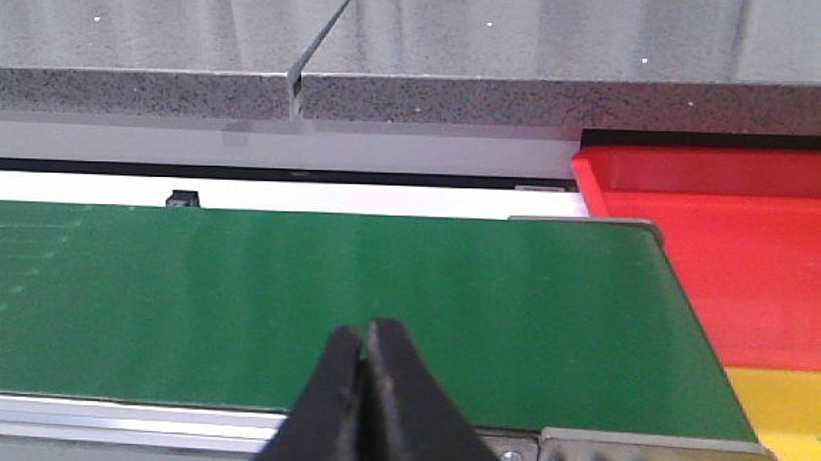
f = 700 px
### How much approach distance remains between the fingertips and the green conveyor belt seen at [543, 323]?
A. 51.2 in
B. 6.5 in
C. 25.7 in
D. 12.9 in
B

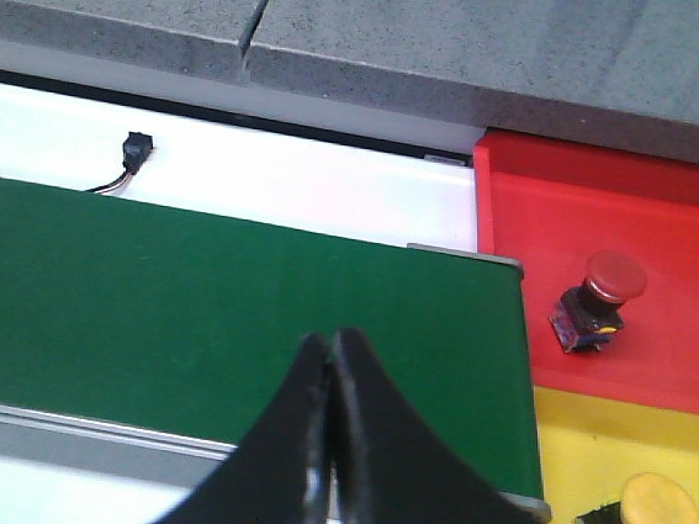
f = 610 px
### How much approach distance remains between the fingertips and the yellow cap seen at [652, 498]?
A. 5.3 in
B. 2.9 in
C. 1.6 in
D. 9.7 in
A

